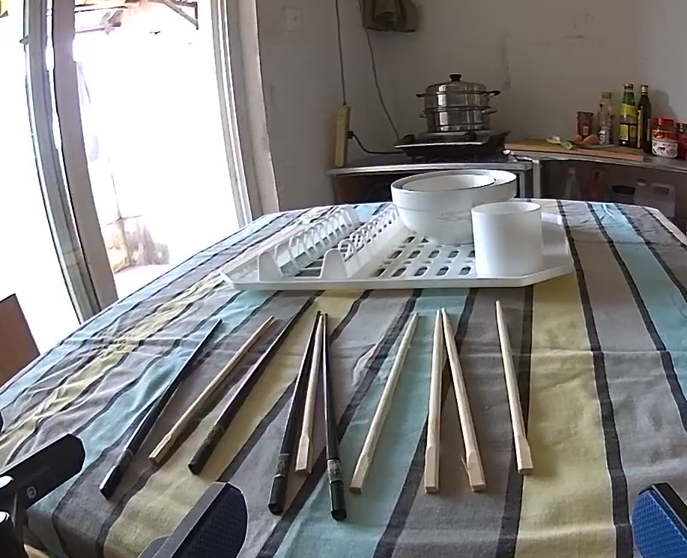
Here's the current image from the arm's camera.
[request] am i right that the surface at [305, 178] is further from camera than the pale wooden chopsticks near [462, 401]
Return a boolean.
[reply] true
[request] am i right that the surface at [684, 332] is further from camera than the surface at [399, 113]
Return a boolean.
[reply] false
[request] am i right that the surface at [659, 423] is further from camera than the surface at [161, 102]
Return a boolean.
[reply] false
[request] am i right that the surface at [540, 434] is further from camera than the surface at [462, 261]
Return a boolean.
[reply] false
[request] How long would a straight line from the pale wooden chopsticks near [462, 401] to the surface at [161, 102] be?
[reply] 124 inches
